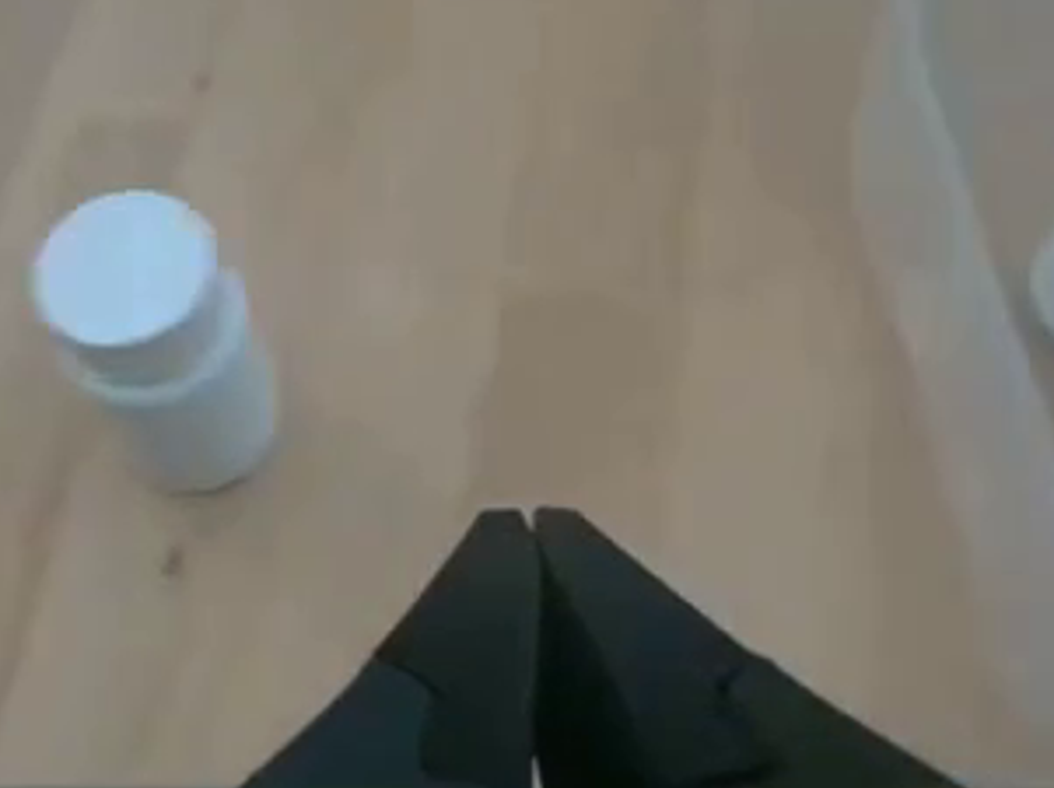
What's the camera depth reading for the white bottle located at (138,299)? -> 212 millimeters
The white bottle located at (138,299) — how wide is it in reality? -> 37 millimeters
